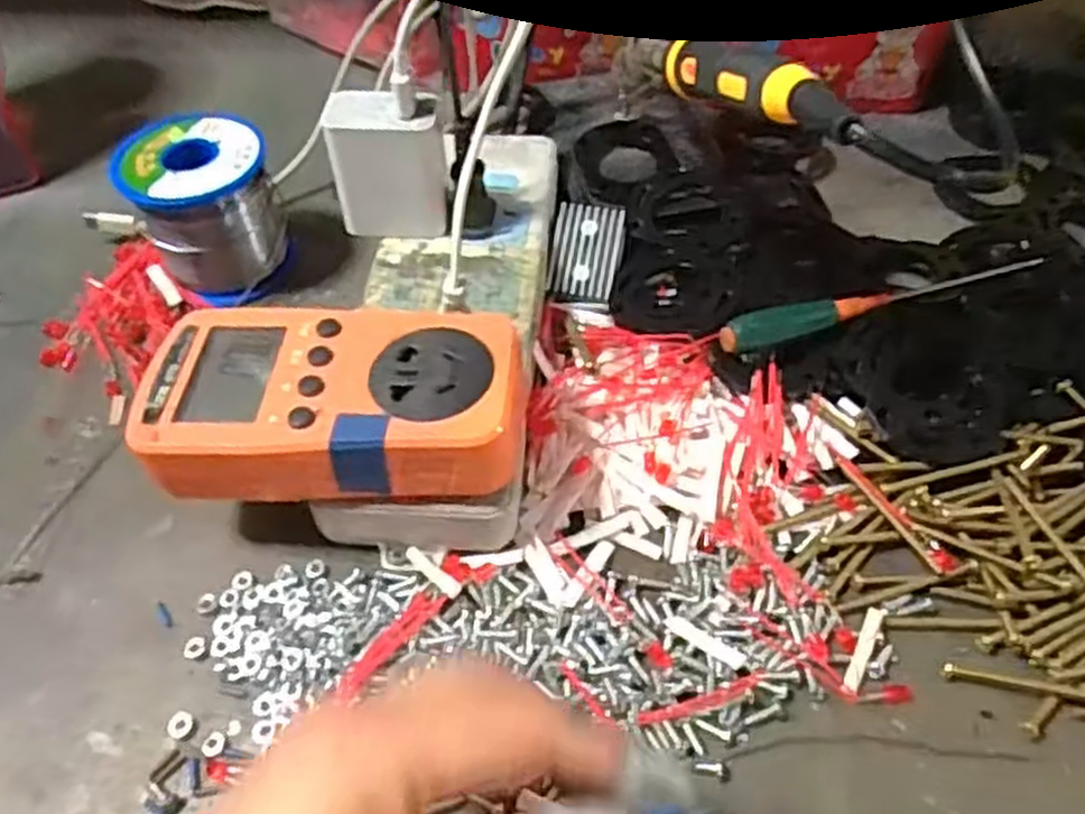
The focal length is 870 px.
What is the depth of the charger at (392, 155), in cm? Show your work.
Endpoints: (385, 90), (385, 238)
Actual size ~ 6.4 cm
Apparent size = 238 - 90 = 148 px
Distance = focal length * actual size / apparent size = 870 * 6.4 / 148 = 37.6 cm
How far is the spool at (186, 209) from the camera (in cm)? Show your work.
Endpoints: (140, 128), (250, 300)
Actual size ~ 9.7 cm
Apparent size = sqrt((250 - 140)**2 + (300 - 128)**2) = 204 px
Distance = focal length * actual size / apparent size = 870 * 9.7 / 204 = 41.4 cm
